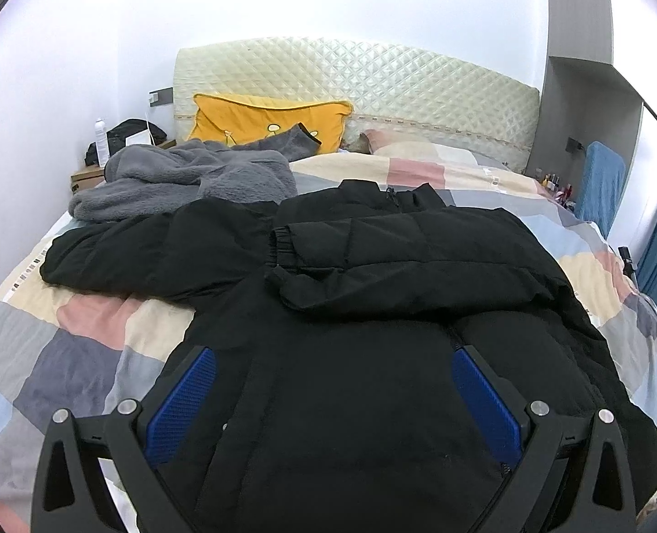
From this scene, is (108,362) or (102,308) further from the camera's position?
(102,308)

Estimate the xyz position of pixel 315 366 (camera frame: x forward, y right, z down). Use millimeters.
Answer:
(232, -11, 87)

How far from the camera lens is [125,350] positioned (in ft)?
0.82

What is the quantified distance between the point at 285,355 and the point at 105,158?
4.077 feet

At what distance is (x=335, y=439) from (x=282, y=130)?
101.9cm

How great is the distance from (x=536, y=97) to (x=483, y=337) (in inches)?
56.90

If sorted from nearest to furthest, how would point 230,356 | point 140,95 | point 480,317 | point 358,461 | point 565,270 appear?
1. point 358,461
2. point 230,356
3. point 480,317
4. point 565,270
5. point 140,95

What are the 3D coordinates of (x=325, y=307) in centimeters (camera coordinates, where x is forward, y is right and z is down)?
(28.1, -0.3, 4.1)

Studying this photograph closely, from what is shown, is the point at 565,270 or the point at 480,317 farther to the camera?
the point at 565,270

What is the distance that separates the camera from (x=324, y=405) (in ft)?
0.63

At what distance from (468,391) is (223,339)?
23.9 cm

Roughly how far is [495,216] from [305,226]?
28.5 centimetres

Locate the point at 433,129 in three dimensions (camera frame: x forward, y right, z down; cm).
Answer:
(106.6, 45.7, -60.4)

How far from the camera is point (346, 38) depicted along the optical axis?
0.91m

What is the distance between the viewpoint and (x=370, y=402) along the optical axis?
0.19 m

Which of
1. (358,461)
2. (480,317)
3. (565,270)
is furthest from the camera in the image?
(565,270)

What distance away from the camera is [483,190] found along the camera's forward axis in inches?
29.19

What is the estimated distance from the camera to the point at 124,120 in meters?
1.09

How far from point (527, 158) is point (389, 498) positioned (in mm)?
1577

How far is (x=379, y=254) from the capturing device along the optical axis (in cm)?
31.9

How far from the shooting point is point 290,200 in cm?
48.4

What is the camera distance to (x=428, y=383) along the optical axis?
0.20 metres

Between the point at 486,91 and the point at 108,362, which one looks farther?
the point at 486,91
